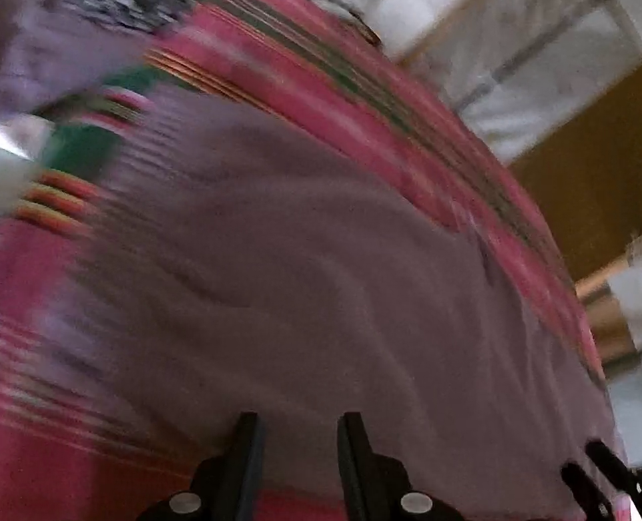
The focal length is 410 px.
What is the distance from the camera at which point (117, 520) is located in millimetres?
93

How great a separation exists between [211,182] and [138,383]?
0.09 metres

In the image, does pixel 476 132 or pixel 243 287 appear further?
pixel 476 132

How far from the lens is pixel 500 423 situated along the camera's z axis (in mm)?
237

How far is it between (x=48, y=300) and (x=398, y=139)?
0.36 metres

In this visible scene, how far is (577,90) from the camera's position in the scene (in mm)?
1615

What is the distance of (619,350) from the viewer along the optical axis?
1126mm

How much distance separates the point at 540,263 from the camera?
564mm

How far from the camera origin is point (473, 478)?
19.3 cm

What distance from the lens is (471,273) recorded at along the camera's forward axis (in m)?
0.30

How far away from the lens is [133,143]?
14.4 centimetres

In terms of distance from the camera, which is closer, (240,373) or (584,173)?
(240,373)

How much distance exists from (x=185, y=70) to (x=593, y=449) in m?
0.41

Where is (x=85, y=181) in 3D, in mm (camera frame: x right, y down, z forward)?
(-99, -37, 151)

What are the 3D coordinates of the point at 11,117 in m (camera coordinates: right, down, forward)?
(-0.250, -0.130, 0.252)

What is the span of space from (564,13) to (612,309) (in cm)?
130.7

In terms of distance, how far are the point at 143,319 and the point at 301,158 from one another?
124 mm

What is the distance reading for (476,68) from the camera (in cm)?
165.6

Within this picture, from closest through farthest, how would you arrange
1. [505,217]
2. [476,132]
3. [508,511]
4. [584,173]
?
[508,511], [505,217], [584,173], [476,132]

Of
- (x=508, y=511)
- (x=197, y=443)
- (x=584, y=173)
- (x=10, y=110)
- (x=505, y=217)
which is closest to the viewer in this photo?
(x=197, y=443)

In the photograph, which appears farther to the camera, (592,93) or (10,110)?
(592,93)

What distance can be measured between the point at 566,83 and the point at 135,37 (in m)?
1.97

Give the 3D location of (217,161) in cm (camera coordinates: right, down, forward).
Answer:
(-4.4, -4.3, 16.9)
